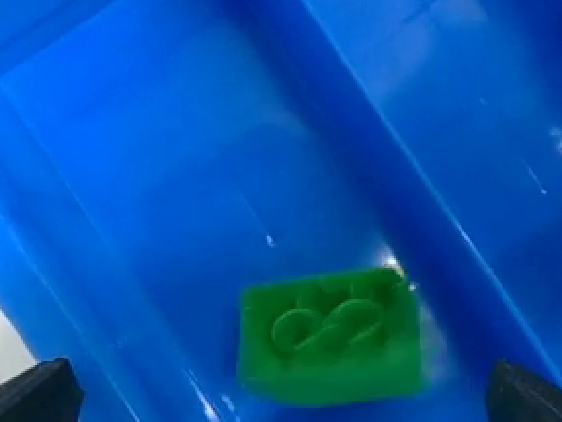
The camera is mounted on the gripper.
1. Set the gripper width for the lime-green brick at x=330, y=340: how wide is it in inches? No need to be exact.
I'd estimate 2 inches.
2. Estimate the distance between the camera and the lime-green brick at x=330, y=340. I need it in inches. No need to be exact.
About 8 inches from the camera.
